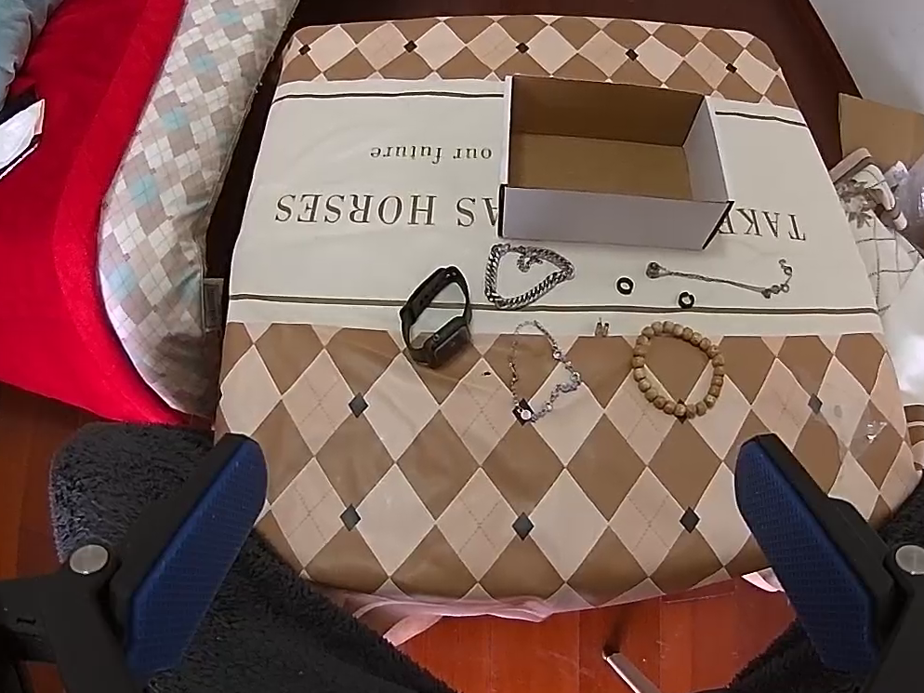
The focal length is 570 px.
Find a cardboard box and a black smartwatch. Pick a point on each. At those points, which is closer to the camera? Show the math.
Cardboard box: at (889, 132), depth ~ 84.9 cm
Black smartwatch: at (434, 351), depth ~ 40.7 cm
Comparison: 40.7 < 84.9
Closer: black smartwatch
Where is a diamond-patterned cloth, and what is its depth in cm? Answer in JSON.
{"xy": [408, 489], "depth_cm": 37.2}
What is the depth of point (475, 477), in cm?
37.8
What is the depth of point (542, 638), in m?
0.679
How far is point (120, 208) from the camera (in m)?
0.442
